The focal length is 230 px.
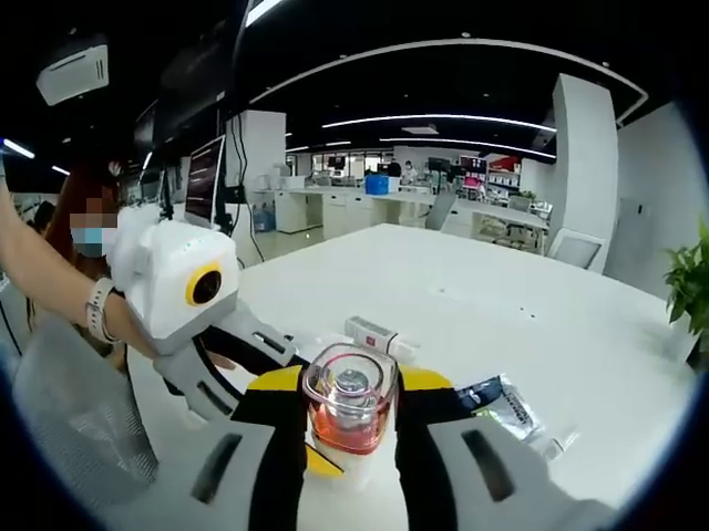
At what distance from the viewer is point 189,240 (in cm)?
10.0

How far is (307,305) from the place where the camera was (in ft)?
1.477

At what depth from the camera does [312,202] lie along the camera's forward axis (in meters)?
3.833

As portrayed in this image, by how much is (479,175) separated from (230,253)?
5.095 m

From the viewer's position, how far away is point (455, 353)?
316mm

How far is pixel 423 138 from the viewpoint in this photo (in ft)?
15.910

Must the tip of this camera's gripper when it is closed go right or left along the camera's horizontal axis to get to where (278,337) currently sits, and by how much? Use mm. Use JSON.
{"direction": "left", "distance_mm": 66}

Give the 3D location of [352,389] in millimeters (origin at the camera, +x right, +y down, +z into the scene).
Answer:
(0, 51, 85)

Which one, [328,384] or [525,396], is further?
[525,396]

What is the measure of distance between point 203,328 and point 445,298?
0.460m

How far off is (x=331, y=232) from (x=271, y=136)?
8.879 feet

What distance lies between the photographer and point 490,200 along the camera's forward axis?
4030 mm

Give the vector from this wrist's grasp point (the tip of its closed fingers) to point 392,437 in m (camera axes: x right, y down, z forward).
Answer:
(0.031, 0.128, 0.067)

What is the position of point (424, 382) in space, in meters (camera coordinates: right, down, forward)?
(0.030, 0.049, 0.086)

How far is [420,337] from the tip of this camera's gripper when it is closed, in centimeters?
25.7

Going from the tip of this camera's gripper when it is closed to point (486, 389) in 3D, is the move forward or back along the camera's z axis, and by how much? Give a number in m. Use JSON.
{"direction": "forward", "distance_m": 0.107}

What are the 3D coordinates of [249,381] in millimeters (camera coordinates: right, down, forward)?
(-138, 156, 263)

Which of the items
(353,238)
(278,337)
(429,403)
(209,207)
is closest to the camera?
(429,403)

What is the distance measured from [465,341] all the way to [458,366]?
6.4 cm

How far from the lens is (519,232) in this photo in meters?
3.156

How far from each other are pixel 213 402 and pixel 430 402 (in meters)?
0.116

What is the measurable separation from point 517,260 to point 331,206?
8.473 feet

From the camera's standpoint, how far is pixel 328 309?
44.1cm

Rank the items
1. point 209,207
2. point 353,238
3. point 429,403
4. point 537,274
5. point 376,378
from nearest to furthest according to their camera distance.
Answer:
point 429,403, point 376,378, point 209,207, point 537,274, point 353,238

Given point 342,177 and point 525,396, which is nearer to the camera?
point 525,396

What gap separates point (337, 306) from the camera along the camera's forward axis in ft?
1.469

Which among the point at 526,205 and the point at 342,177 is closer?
the point at 526,205
